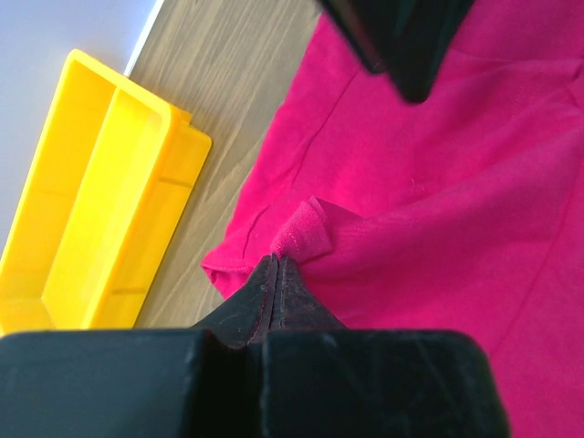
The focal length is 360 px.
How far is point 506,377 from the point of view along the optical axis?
0.182 m

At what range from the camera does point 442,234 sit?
18.8 cm

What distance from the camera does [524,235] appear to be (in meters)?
0.185

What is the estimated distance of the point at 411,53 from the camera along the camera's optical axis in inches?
5.70

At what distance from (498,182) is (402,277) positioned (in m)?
0.070

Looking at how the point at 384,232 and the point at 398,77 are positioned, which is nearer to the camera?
the point at 398,77

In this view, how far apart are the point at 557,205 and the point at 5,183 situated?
1.924 ft

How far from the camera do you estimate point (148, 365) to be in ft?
0.105

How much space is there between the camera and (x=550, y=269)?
0.179 m

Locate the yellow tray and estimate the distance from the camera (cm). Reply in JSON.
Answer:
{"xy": [178, 169], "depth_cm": 32.8}

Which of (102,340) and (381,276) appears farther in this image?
(381,276)

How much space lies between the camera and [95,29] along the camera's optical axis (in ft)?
1.388

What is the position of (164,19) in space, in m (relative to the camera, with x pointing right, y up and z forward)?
(-0.155, 0.245, 0.423)

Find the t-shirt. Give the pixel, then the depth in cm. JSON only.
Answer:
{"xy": [438, 210], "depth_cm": 18.4}

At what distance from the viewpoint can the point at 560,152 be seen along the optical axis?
0.175 metres

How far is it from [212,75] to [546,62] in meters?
0.287

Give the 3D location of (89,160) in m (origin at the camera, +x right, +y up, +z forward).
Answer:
(-0.278, 0.087, 0.481)

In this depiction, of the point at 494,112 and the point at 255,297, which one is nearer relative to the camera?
the point at 255,297

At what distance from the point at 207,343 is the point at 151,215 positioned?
1.042ft
